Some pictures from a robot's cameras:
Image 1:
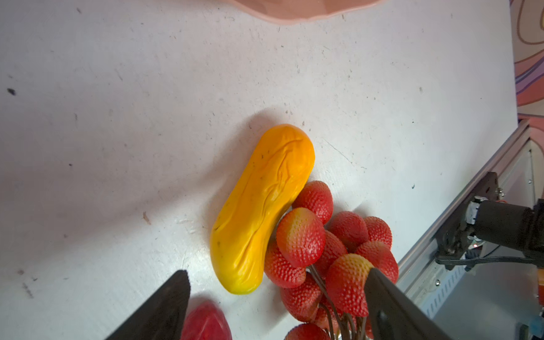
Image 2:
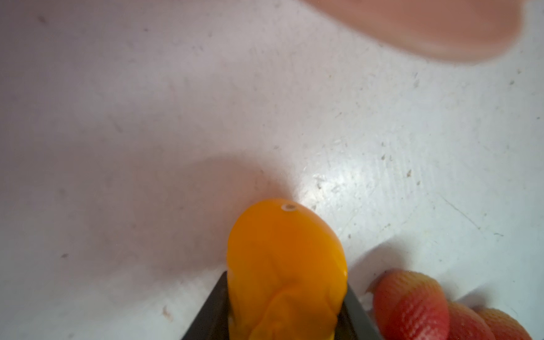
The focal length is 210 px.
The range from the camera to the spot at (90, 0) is 0.07 m.
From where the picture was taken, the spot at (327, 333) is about 0.07 m away.
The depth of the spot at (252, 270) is 0.07 m.
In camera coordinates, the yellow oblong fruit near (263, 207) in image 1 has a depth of 0.14 m.
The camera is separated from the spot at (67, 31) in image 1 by 0.12 m.
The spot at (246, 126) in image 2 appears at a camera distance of 0.09 m.
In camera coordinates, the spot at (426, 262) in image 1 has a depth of 0.32 m.
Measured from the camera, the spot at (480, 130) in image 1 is 0.36 m away.
